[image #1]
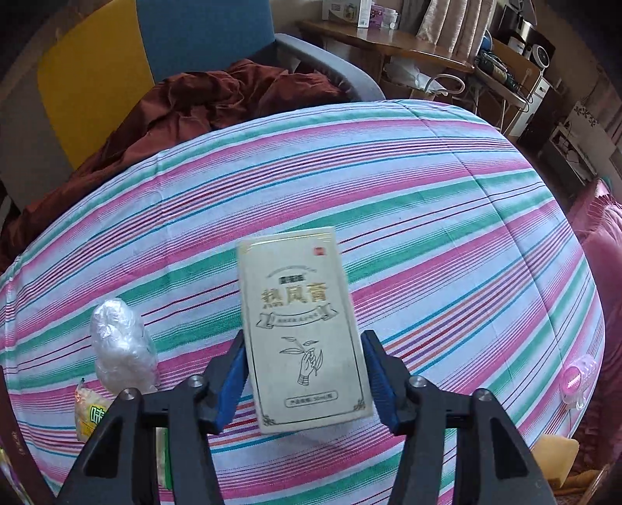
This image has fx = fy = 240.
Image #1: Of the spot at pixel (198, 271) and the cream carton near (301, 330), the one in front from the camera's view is the cream carton near (301, 330).
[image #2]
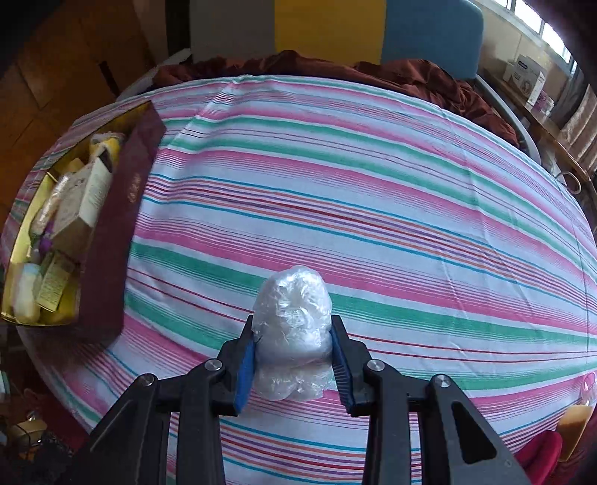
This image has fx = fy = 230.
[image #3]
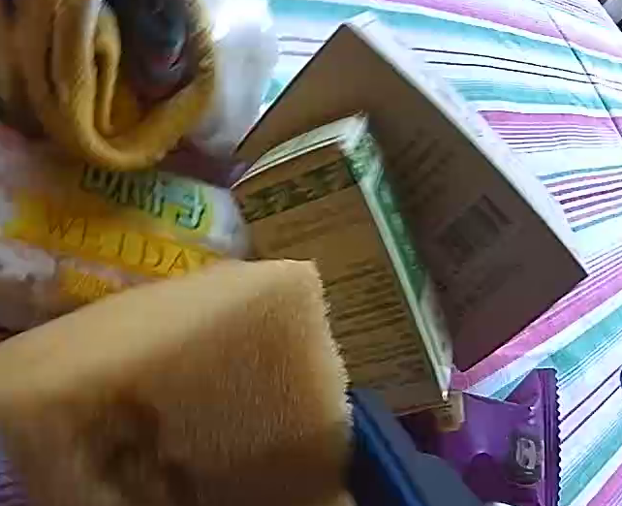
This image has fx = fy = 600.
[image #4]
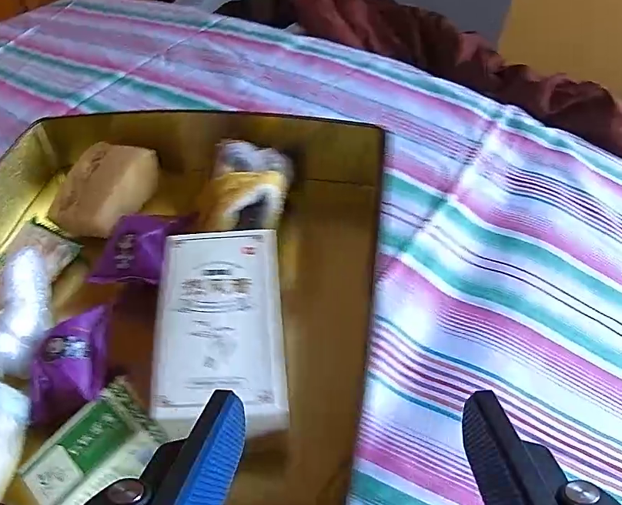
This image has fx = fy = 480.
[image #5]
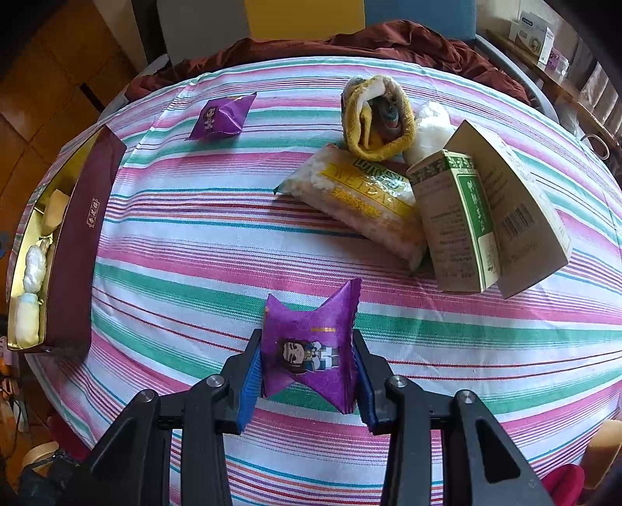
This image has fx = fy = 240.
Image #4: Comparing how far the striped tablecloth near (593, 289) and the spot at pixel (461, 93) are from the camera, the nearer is the striped tablecloth near (593, 289).
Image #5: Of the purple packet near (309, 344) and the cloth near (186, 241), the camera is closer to the purple packet.
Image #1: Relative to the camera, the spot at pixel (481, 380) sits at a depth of 5.4 inches.
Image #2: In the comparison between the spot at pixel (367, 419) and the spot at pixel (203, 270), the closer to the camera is the spot at pixel (367, 419).
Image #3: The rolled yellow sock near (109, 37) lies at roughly 4.5 inches from the camera.
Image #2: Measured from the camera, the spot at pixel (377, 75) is 13.7 inches away.
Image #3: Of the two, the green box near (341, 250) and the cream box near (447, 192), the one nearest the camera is the green box.
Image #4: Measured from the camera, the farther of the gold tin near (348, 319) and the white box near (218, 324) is the gold tin.
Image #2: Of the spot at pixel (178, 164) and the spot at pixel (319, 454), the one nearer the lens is the spot at pixel (319, 454).
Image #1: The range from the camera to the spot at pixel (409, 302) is 6.4 inches.
